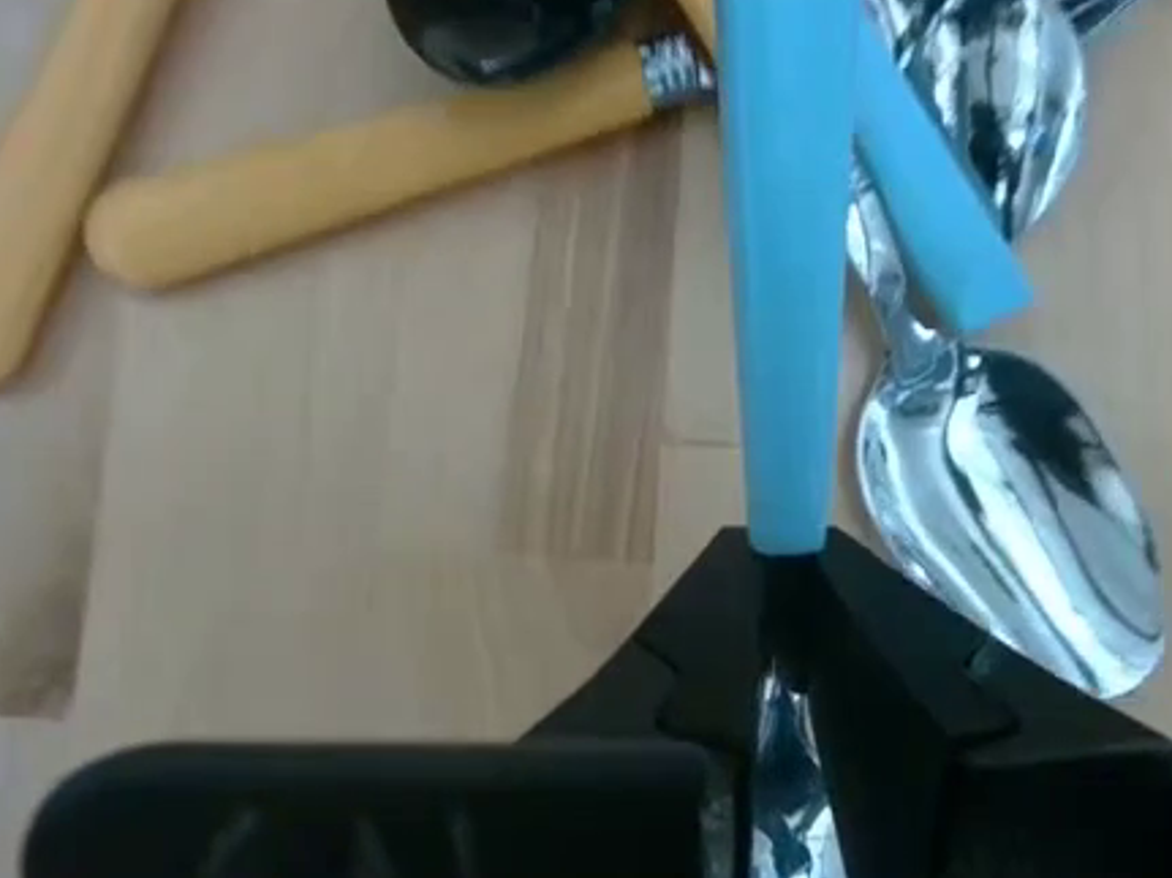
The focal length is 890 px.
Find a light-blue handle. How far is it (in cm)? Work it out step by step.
Location: (966, 270)
Edges: (881, 194), (956, 155)
Size in pixels = sqrt((956 - 881)^2 + (194 - 155)^2) = 85 px
Actual size ≈ 1.4 cm
Depth = focal length * actual size / size in pixels = 890 * 1.4 / 85 = 14.7 cm
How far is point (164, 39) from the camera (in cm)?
15.3
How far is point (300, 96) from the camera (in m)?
0.15
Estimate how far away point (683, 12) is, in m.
0.15
